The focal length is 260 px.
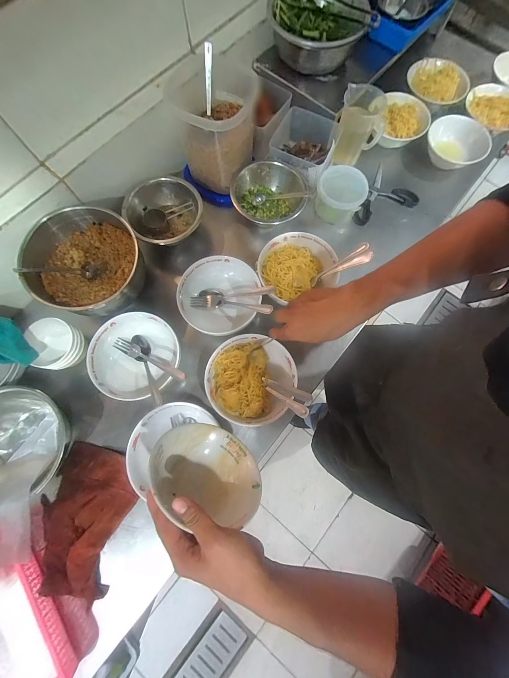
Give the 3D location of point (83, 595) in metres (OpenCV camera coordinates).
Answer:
(-0.286, 0.430, 0.438)

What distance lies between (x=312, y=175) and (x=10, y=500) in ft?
2.784

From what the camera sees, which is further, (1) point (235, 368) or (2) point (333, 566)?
(2) point (333, 566)

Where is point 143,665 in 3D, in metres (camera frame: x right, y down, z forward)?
(-0.498, 1.463, 1.174)

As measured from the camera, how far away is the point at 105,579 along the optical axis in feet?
2.554

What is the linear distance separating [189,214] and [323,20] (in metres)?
0.536

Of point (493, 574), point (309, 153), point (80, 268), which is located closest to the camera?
point (493, 574)

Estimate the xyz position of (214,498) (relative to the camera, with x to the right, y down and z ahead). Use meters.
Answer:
(-0.055, 0.218, 0.359)

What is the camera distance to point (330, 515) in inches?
51.44

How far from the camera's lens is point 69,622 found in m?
0.448

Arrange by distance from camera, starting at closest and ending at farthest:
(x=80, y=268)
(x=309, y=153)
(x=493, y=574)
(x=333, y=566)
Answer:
(x=493, y=574), (x=80, y=268), (x=309, y=153), (x=333, y=566)

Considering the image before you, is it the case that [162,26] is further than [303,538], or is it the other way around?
[303,538]

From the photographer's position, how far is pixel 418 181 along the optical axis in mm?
698

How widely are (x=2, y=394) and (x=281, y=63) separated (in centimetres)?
92.5

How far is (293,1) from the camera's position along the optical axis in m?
0.621

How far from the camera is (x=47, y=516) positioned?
0.483 m

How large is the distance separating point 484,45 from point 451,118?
0.434 meters

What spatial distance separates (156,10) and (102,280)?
51.2 cm

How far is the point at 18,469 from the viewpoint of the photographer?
0.469m

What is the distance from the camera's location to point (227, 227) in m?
0.658

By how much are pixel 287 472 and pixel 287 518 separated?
0.697ft

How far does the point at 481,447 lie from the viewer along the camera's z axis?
0.195 m

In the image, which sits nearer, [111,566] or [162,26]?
[162,26]
